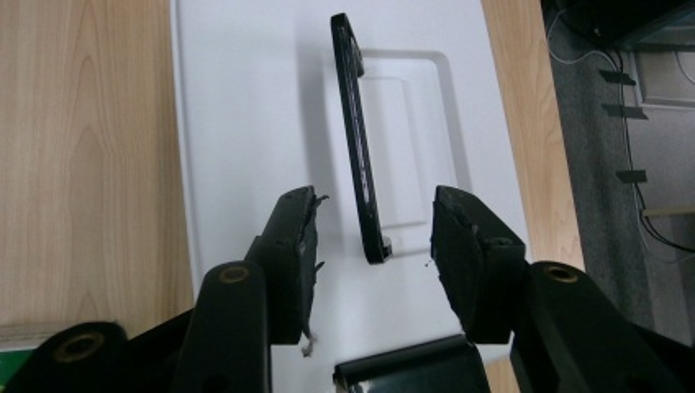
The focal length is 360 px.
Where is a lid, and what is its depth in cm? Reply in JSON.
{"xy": [246, 99], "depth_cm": 17.1}
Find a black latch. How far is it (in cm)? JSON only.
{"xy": [359, 148], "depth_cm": 15.2}
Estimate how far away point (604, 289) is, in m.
1.185
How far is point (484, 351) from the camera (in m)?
0.193
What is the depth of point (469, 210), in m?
0.086
